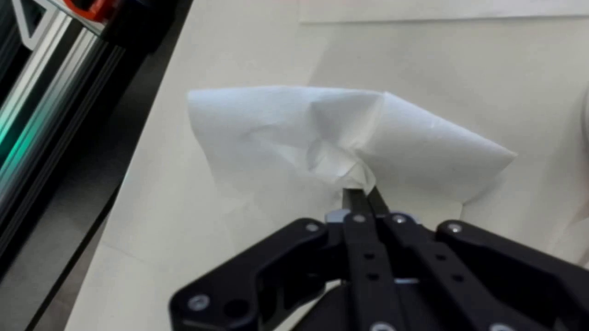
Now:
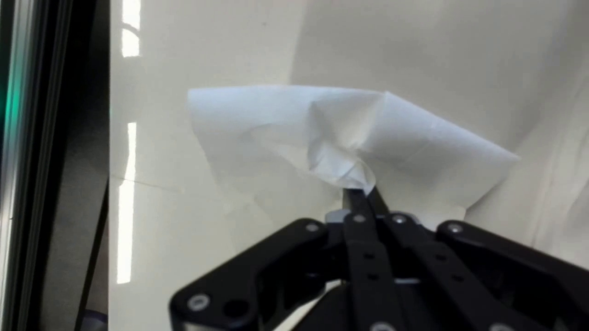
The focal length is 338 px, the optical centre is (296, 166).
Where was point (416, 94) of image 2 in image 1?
hidden
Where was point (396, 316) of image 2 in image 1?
on the gripper
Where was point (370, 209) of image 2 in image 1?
on the gripper
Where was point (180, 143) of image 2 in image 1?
[182, 226]
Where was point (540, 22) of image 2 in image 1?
[520, 189]
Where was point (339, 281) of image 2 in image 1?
on the gripper
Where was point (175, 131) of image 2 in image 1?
[181, 214]
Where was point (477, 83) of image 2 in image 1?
hidden
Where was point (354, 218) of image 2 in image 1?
on the gripper
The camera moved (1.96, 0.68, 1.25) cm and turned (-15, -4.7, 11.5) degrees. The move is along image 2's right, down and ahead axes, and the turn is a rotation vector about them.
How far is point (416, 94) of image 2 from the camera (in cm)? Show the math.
In image 1: hidden, so can't triangulate
Depth by eye ≈ 17.4 cm
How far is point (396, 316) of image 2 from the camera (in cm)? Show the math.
In image 1: it moves with the camera, so can't triangulate
Depth by eye ≈ 7.3 cm
